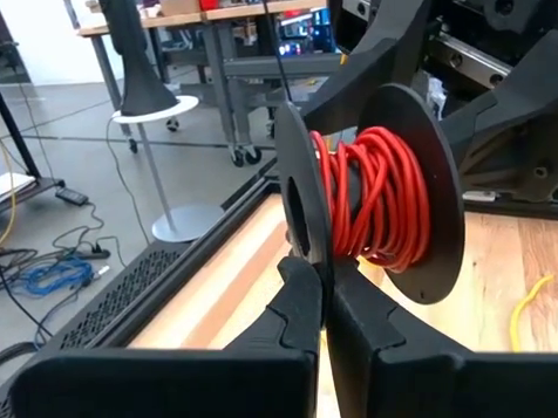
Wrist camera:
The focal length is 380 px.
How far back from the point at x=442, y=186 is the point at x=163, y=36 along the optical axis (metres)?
About 3.10 m
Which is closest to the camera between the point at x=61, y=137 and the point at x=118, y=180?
The point at x=118, y=180
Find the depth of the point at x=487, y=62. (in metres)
About 0.16 m
